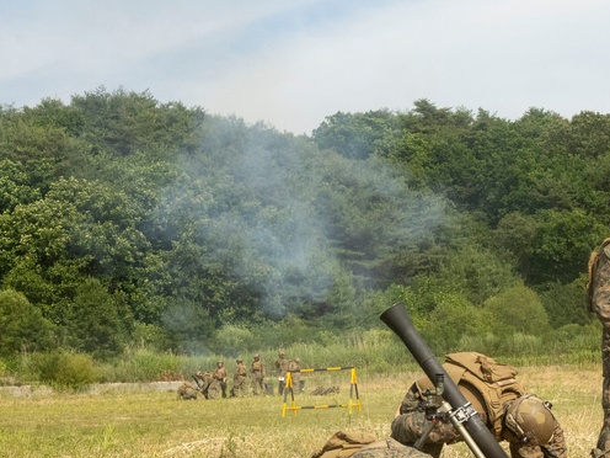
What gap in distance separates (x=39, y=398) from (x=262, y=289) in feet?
51.0

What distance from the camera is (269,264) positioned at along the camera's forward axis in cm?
4430

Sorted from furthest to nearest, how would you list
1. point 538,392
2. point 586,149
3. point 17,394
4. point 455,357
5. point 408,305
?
point 586,149 > point 408,305 > point 17,394 > point 538,392 > point 455,357

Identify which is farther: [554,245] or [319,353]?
[554,245]

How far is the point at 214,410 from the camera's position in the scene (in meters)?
23.1

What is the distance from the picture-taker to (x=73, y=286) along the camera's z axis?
4810 centimetres

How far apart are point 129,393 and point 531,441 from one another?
25.1 metres

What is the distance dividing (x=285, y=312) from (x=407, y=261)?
6.04m

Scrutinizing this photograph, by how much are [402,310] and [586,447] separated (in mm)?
4822

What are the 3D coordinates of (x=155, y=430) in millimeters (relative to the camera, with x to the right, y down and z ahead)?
(-2185, 2946, 17294)

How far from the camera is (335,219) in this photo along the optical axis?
46.1 metres

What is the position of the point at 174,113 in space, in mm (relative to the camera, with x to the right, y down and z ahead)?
(-6298, -5546, 56457)

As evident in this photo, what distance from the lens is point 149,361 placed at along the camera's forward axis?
117 ft

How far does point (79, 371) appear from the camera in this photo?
32.8m

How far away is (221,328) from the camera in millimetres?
43744

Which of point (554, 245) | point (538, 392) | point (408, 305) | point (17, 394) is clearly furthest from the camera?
point (554, 245)

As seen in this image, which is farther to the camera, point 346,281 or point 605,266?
point 346,281

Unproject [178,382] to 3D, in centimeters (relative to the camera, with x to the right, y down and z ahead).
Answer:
(-370, 450, 3465)

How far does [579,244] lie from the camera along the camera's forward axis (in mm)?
51307

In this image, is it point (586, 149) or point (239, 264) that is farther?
point (586, 149)

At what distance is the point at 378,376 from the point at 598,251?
912 inches

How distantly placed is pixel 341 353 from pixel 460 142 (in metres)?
31.0

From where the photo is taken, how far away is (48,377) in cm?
3276
